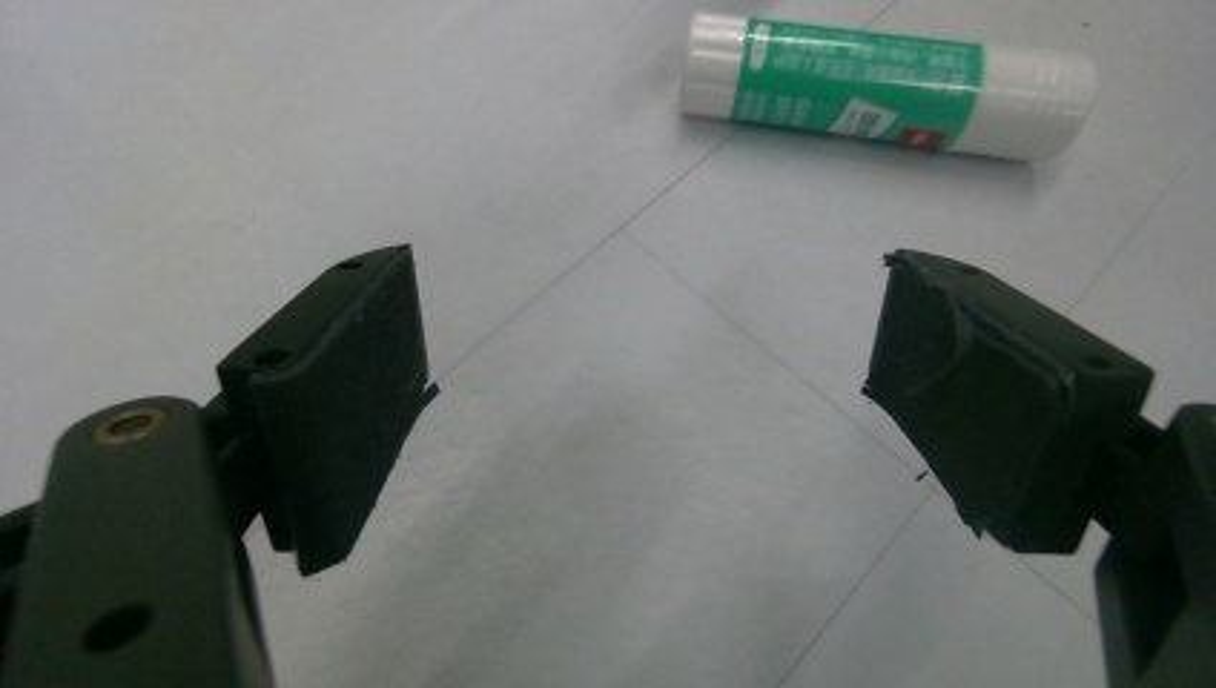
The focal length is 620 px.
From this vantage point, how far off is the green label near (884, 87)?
5.9 inches
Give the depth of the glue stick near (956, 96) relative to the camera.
5.8 inches
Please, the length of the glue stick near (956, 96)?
3.8 inches
